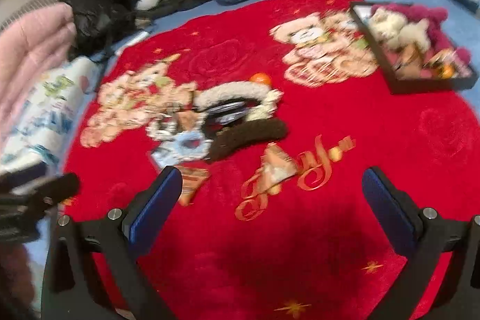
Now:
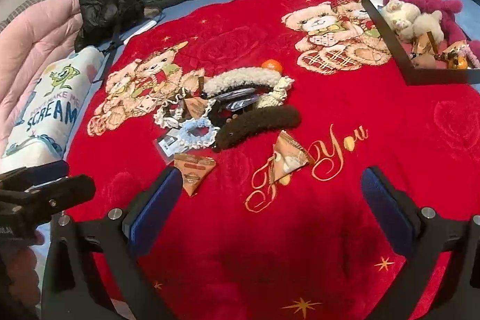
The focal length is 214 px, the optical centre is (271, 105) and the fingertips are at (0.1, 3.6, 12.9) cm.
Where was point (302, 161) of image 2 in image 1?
[290, 172]
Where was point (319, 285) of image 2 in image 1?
[308, 288]
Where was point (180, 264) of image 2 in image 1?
[178, 270]
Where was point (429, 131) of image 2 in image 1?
[414, 138]
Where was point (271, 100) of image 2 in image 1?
[260, 113]
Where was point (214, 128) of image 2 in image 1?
[206, 141]
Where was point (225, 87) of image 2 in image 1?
[215, 101]
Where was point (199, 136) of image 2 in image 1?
[192, 148]
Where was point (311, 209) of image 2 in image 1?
[299, 216]
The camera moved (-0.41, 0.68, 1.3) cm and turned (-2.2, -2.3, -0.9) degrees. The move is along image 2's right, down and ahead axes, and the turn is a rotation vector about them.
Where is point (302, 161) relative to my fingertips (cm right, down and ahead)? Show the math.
Match in image 1: (290, 172)
Lens distortion: small
With the camera's turn undone = (290, 172) rotated by (2.2, 2.3, 0.9) degrees = (297, 164)
Disparity in x = 297 − 302 = -5 px, too small to triangulate
Estimated depth ≈ 23.8 cm
Right of the camera ≈ 3.6 cm
Down from the camera ≈ 6.5 cm
Offset = (right, down, depth) − fingertips = (3.6, 6.5, 23.8) − (0.1, 3.6, 12.9) = (3.5, 2.9, 10.9) cm
If I closed now, would that point be between the fingertips? no
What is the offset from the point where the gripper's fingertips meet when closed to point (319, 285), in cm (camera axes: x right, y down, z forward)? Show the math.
Match in image 1: (308, 288)
Lens distortion: too large to triangulate
Estimated depth ≈ 15.7 cm
Right of the camera ≈ 4.9 cm
Down from the camera ≈ 18.4 cm
Offset = (right, down, depth) − fingertips = (4.9, 18.4, 15.7) − (0.1, 3.6, 12.9) = (4.8, 14.8, 2.8) cm
If I closed now, would that point be between the fingertips? no
